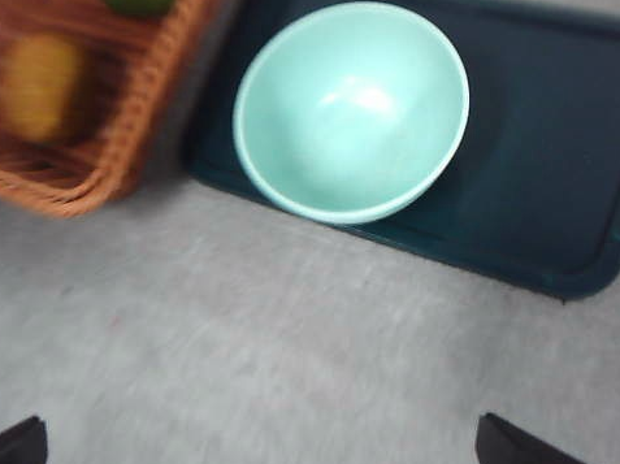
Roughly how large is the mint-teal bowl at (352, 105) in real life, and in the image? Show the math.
True size ≈ 12.1 cm
Edges: (267, 196), (436, 27)
Size in pixels = sqrt((436 - 267)^2 + (196 - 27)^2) = 239 px
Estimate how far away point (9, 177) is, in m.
0.347
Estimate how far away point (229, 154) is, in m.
0.382
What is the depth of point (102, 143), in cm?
40.3
